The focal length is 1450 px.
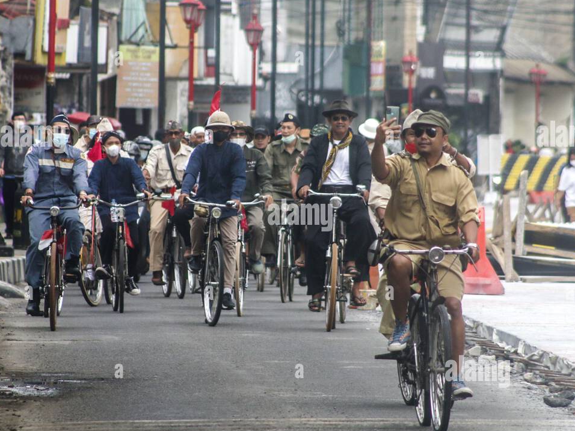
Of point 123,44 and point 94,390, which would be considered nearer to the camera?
point 94,390

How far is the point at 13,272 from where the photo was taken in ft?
58.2

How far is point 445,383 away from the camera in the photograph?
7.55 metres

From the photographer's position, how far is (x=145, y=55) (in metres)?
37.6

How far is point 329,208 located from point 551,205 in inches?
817

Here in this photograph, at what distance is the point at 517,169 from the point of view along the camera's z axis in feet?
125

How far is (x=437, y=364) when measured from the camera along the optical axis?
7827 millimetres

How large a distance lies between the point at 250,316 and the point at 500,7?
194 feet

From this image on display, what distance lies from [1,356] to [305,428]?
3.65 meters

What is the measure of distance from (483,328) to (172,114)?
3909cm

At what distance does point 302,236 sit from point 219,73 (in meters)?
31.5

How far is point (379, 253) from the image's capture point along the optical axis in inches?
344

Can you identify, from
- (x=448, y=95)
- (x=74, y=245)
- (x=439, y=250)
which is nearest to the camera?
(x=439, y=250)

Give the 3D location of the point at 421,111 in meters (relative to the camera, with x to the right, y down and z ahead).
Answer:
(0.79, -0.61, 8.51)

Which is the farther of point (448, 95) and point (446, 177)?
point (448, 95)

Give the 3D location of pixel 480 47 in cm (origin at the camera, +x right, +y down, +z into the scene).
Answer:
(939, -820, 7065)

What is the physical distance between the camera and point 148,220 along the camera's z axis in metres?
16.6

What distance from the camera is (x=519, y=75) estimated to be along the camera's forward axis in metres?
72.2

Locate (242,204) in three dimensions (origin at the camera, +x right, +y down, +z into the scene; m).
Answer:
(-0.43, -0.10, 13.83)

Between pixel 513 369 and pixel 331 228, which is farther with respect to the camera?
pixel 331 228

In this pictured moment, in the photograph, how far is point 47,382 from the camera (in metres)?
9.62

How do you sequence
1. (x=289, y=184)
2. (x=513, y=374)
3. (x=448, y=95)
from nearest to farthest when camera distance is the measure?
(x=513, y=374) → (x=289, y=184) → (x=448, y=95)

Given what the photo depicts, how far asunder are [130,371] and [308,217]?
4.01 metres
